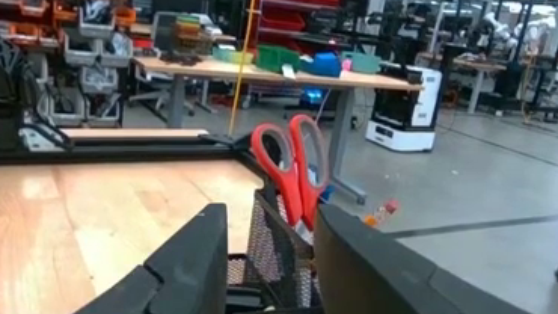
point <101, 64> → the organizer at <284, 296> length	204 centimetres
point <335, 151> → point <314, 3> length	217 centimetres
point <478, 175> → point <394, 258> length	447 centimetres
point <119, 29> → point <47, 68> length	39 centimetres
